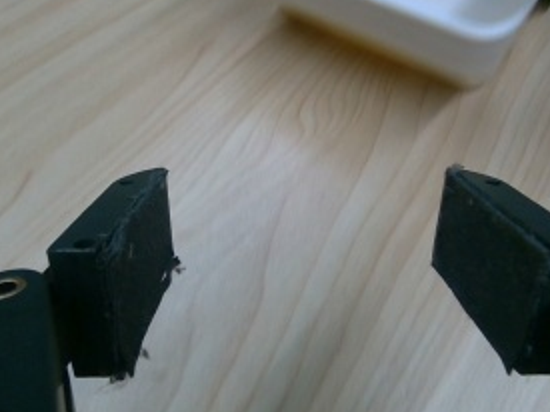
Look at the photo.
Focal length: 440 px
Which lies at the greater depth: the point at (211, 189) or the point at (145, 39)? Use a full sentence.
Checking the point at (211, 189) against the point at (145, 39), the farther from the camera turns out to be the point at (145, 39).
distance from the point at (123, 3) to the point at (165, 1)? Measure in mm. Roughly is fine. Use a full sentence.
The point at (165, 1) lies at a distance from the point at (123, 3) of about 26 mm.
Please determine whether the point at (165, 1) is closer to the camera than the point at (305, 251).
No.
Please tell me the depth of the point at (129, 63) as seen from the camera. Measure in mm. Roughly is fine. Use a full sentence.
Along the camera's viewing axis, the point at (129, 63) is 241 mm out.
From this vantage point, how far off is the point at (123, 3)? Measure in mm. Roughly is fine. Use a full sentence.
The point at (123, 3) is at a depth of 270 mm.
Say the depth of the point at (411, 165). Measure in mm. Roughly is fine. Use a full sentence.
The picture puts the point at (411, 165) at a depth of 201 mm.
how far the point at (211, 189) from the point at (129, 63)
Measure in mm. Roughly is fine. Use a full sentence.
Between the point at (211, 189) and the point at (129, 63), the distance is 100 mm.
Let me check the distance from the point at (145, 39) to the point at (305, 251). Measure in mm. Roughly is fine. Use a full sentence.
Taking depth into account, the point at (145, 39) and the point at (305, 251) are 162 mm apart.
